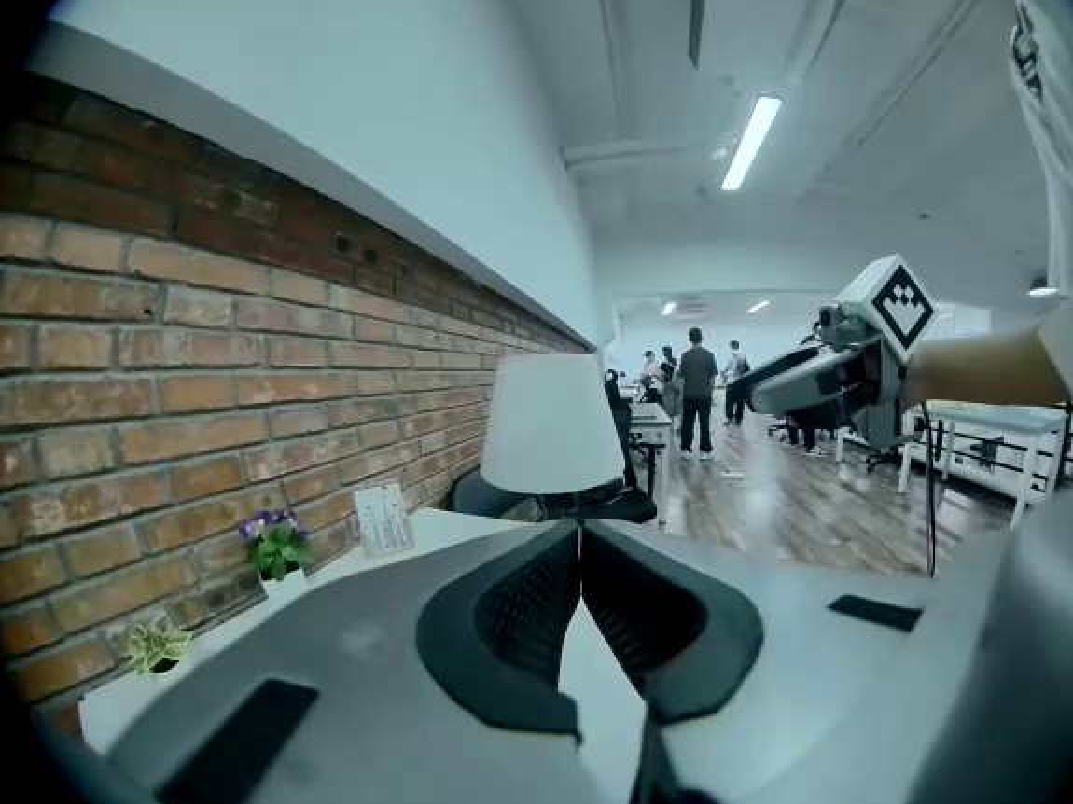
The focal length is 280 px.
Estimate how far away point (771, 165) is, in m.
2.15
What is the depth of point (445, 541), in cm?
50.9
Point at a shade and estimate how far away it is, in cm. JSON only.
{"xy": [553, 435], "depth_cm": 33.7}
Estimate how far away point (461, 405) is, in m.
0.89
